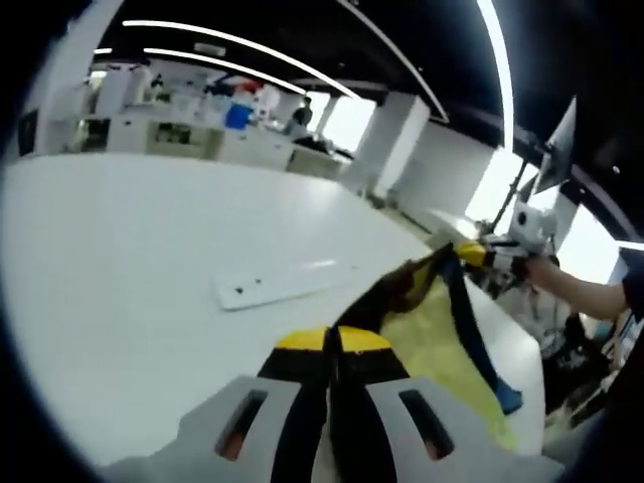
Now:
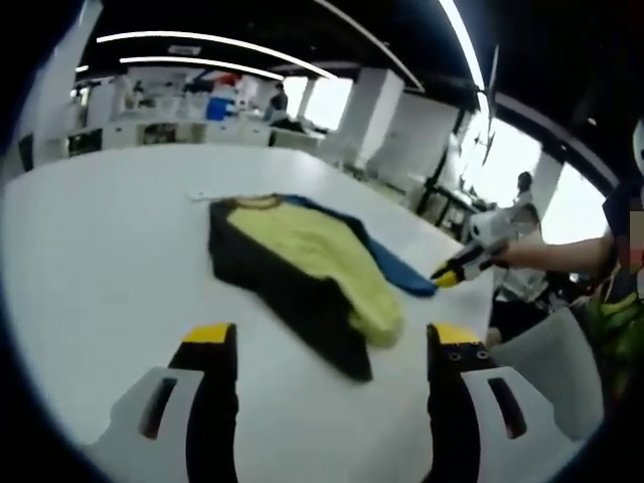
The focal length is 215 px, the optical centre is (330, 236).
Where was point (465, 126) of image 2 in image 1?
[486, 161]
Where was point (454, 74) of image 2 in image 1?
[483, 108]
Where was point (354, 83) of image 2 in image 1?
[378, 105]
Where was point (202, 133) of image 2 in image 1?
[220, 140]
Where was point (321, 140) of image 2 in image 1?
[346, 165]
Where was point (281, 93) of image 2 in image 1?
[306, 107]
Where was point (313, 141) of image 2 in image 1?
[335, 164]
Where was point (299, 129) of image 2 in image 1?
[322, 149]
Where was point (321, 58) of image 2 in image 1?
[348, 76]
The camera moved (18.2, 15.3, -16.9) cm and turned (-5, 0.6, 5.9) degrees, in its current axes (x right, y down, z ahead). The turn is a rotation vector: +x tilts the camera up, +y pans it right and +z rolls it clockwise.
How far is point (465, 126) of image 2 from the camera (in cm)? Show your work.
Same point in image 1: (486, 161)
Lens distortion: too large to triangulate
Estimated depth: about 350.1 cm
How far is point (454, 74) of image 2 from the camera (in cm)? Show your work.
Same point in image 1: (483, 108)
Lens distortion: too large to triangulate
Estimated depth: about 252.4 cm
